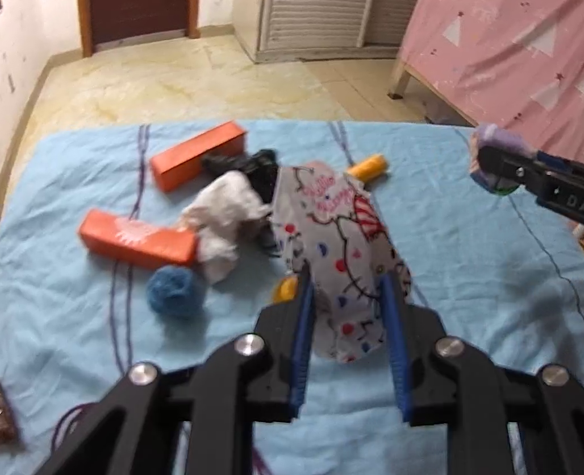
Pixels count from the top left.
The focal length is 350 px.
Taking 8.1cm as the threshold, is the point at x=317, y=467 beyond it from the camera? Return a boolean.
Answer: true
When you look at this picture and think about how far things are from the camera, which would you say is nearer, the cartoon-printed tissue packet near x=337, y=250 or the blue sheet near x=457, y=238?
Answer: The cartoon-printed tissue packet sits closer.
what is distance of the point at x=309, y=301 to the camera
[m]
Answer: Approximately 0.103m.
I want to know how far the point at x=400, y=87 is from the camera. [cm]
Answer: Roughly 187.6cm from the viewpoint.
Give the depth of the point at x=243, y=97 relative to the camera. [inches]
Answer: That's 69.7in.
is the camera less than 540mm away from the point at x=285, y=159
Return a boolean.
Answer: true
